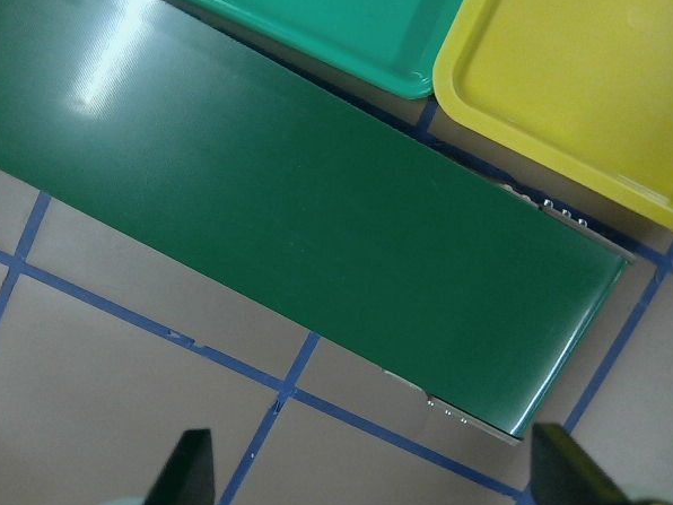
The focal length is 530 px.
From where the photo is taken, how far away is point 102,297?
1.425 feet

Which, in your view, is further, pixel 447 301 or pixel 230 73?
pixel 447 301

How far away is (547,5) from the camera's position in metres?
0.402

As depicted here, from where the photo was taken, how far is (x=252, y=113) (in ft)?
1.125

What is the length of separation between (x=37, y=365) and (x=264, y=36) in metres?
0.332

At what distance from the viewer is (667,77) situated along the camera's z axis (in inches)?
16.25

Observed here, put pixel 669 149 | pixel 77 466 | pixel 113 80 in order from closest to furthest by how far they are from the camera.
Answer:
pixel 113 80 < pixel 669 149 < pixel 77 466

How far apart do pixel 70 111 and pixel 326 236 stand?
0.186 m

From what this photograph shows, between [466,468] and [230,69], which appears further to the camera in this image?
[466,468]

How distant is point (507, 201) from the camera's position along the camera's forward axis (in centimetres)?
35.6

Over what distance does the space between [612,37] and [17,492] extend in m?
0.630

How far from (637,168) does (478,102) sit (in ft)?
0.463

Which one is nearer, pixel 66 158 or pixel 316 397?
pixel 66 158

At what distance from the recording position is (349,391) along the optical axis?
453mm

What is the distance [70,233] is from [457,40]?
1.105ft

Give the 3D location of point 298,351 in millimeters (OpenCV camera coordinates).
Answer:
(-32, 84, 446)

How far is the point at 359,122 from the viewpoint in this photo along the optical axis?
345mm

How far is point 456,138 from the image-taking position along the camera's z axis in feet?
1.374

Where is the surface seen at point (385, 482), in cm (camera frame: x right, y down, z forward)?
(4.4, 20.5, 46.9)

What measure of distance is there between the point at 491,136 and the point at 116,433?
396 mm

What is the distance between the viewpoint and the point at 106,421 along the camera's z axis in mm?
453

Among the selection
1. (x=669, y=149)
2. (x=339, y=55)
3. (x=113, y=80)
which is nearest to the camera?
(x=113, y=80)

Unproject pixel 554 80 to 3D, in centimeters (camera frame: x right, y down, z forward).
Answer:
(17.1, -13.4, 41.2)
